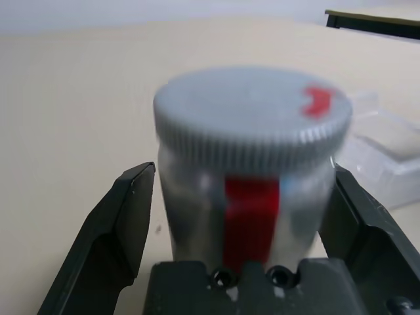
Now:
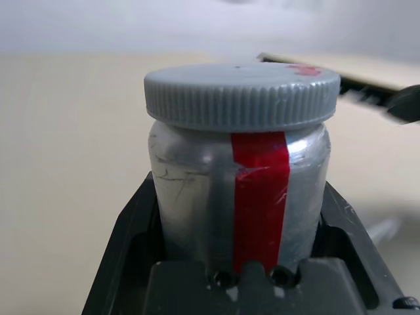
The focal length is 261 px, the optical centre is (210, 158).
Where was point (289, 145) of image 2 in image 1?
moved
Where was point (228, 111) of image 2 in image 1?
moved
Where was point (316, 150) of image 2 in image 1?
moved
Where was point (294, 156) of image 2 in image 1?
moved
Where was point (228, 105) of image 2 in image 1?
moved
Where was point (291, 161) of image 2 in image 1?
moved
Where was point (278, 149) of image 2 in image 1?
moved
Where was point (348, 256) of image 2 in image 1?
on the gripper
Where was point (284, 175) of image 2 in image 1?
on the gripper
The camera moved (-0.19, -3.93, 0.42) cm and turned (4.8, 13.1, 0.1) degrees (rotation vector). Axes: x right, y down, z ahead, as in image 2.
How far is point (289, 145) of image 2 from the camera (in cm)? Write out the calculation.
Match in image 1: it moved, so can't triangulate
Depth: about 6.6 cm
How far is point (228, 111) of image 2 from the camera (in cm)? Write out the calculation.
Match in image 1: it moved, so can't triangulate
Depth: about 6.2 cm
